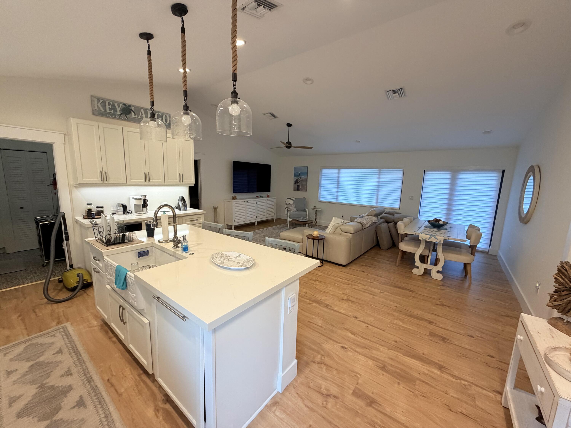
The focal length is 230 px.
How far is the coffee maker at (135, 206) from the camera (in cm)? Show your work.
Opposite edges: (135, 195), (136, 214)
Actual size ≈ 34.8 cm
Size in pixels = √((136 − 135)² + (214 − 195)²) = 19 px
Distance from the camera = focal length × actual size ÷ size in pixels = 230 × 34.8 ÷ 19 = 421.3 cm
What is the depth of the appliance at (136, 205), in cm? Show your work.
Opposite edges: (135, 195), (136, 214)
Actual size ≈ 34.9 cm
Size in pixels = √((136 − 135)² + (214 − 195)²) = 19 px
Distance from the camera = focal length × actual size ÷ size in pixels = 230 × 34.9 ÷ 19 = 422.5 cm
